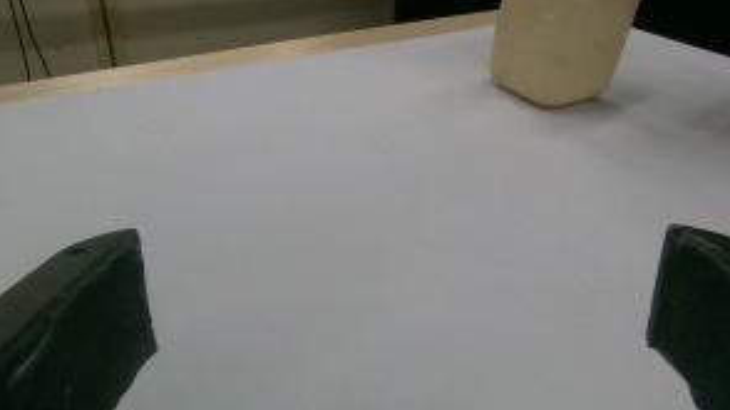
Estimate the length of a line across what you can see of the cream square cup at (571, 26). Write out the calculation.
Actual size: about 9.7 cm
Endpoints: (499, 9), (624, 39)
Size in pixels = sqrt((624 - 499)^2 + (39 - 9)^2) = 129 px
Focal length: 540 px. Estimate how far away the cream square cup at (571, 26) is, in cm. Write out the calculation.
Depth = focal length * actual size / size in pixels = 540 * 9.7 / 129 = 40.6 cm
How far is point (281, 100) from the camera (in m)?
0.407
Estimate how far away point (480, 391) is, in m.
0.202
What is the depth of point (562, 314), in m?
0.239
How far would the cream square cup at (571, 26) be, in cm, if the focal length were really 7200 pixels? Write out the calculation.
Depth = focal length * actual size / size in pixels = 7200 * 9.7 / 129 = 541.4 cm
